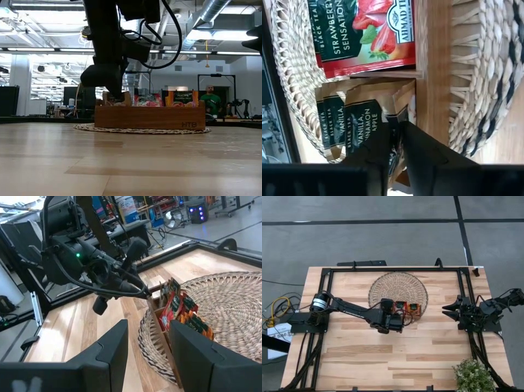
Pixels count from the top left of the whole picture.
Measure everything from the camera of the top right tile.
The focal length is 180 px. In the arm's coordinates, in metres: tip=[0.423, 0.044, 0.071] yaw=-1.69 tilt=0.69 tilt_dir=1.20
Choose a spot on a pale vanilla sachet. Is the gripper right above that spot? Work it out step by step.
Pale vanilla sachet: at (363, 122)
Where the gripper would land: (414, 121)
Gap right in the image ≈ -0.022 m
Gap up in the image ≈ 0.001 m
Image right, in the arm's axes = (cos(yaw), sin(yaw)) = (cos(-1.69), sin(-1.69)) = (-0.119, -0.993)
Image up, in the arm's axes = (-sin(yaw), cos(yaw)) = (0.993, -0.119)
Move = gap right × image right + gap up × image up = -0.022 × (-0.119, -0.993) + 0.001 × (0.993, -0.119) = (0.004, 0.022) m
Goal = tip + move = (0.423, 0.044) + (0.004, 0.022) = (0.427, 0.066) m
Distance to move = √(0.004² + 0.022²) = 0.022 m
Lined up (within 0.02 m)? 0.022 ≥ 0.02, so no
